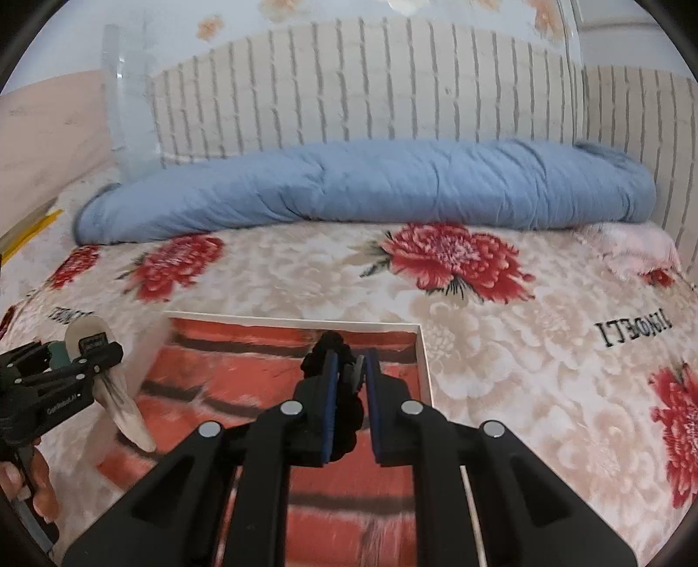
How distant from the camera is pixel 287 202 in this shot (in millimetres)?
556

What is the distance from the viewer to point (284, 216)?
581 mm

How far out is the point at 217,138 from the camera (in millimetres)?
845

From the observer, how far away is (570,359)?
0.775ft

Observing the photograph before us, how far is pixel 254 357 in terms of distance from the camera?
0.29 metres

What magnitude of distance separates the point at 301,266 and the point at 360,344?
20.0 cm

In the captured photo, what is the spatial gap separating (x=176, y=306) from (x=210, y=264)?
0.13 meters

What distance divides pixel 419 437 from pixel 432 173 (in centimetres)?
57.2

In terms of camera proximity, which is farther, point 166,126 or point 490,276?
point 166,126

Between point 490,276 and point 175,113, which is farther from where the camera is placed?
point 175,113

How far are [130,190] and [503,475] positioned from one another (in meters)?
1.03

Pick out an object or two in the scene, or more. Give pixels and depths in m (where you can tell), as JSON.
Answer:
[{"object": "striped headboard", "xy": [349, 87], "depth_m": 0.739}, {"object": "black beaded bracelet", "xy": [321, 352]}]

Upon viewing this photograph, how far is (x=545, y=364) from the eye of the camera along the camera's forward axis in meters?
0.24

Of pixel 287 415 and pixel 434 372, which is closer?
pixel 287 415

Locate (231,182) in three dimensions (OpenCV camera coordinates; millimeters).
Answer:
(-280, -245, 563)

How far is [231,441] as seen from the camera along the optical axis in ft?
0.21

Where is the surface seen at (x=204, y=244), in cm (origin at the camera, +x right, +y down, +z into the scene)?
(-32.9, -9.4, 54.3)

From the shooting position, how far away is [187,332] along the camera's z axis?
31.1 centimetres
